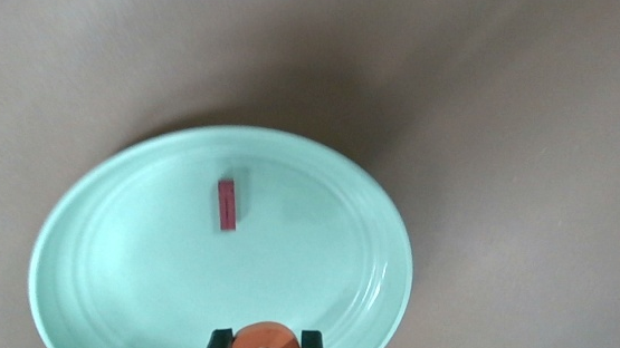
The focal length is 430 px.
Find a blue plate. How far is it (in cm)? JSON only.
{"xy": [136, 276], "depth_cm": 23.8}
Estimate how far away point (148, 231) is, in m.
0.23
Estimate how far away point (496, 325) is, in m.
0.30
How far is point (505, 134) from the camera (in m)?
0.24
